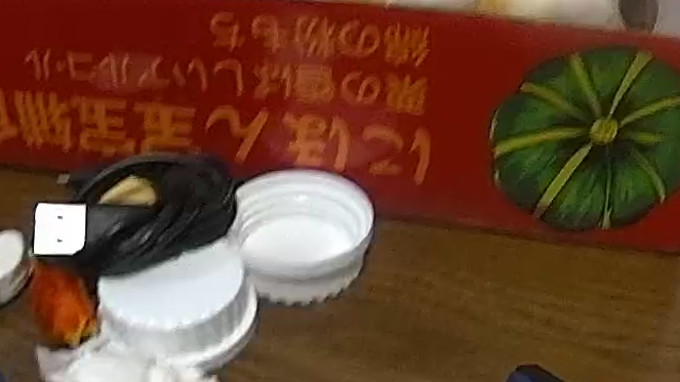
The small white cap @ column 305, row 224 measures 0.036 m across.
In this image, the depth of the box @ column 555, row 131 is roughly 0.197 m.
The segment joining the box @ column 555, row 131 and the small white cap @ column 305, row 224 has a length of 0.073 m.
